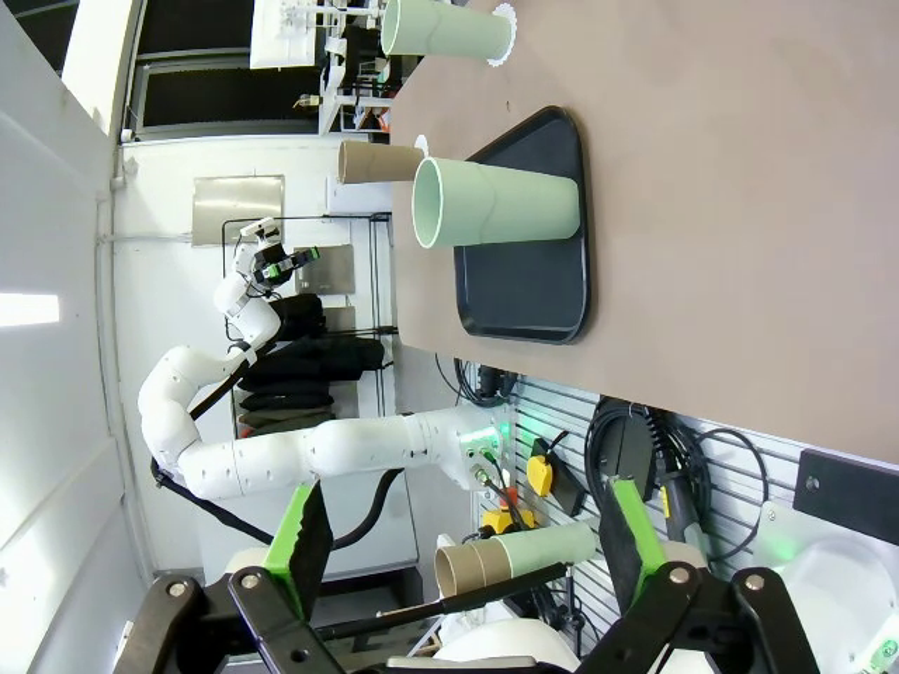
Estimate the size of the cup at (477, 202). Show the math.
Physical span ≈ 16.9 cm
Edges: (413, 202), (579, 202)
Span in the image = 579 - 413 = 166 px
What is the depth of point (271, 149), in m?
3.832
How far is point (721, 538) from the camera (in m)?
0.513
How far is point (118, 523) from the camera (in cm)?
322.7
